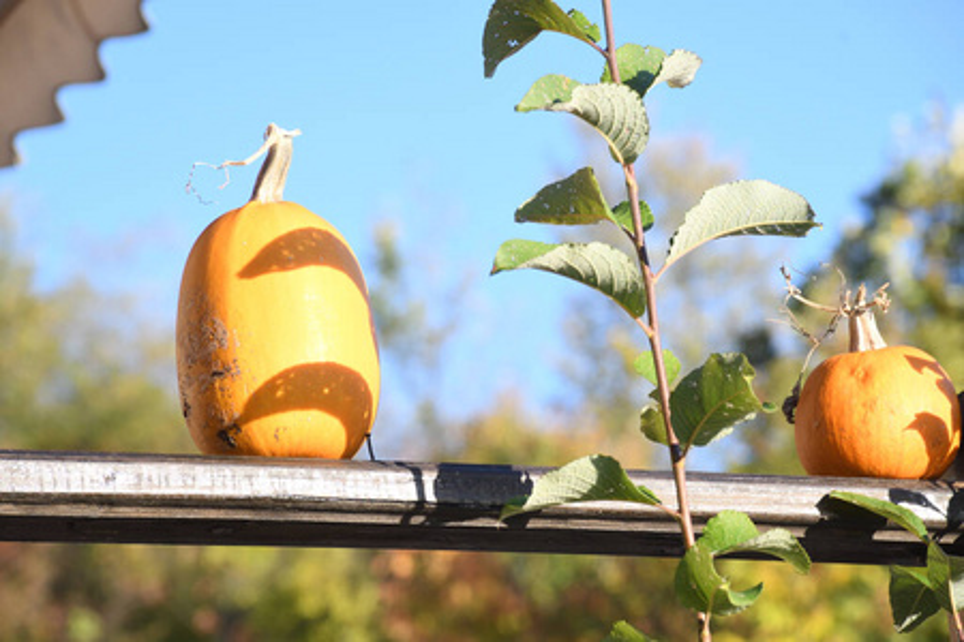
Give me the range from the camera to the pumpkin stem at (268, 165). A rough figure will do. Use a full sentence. The distance from the camera to the pumpkin stem at (268, 165) is 128 cm.
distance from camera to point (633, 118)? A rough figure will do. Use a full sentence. Point (633, 118) sits 103 cm from the camera.
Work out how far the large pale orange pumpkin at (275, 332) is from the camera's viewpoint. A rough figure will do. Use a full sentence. Relative to the camera, the large pale orange pumpkin at (275, 332) sits at a depth of 118 cm.
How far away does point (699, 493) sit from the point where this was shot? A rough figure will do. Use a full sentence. In camera coordinates, point (699, 493) has a depth of 110 cm.
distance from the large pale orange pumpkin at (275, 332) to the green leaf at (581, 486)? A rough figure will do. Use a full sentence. Between the large pale orange pumpkin at (275, 332) and the green leaf at (581, 486), the distance is 28 cm.
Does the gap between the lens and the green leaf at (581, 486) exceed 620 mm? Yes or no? yes
